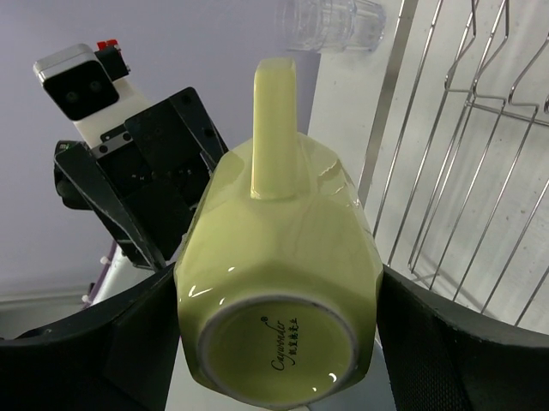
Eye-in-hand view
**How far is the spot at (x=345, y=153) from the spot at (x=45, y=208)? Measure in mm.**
About 602 millimetres.

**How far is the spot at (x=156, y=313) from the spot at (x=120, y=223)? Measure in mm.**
About 143 millimetres.

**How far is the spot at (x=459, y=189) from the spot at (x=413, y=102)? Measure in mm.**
About 131 millimetres.

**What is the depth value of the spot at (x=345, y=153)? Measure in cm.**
About 58.1 centimetres.

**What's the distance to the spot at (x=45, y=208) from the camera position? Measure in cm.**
About 67.4 centimetres.

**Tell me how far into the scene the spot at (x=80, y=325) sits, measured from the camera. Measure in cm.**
About 7.4 centimetres.

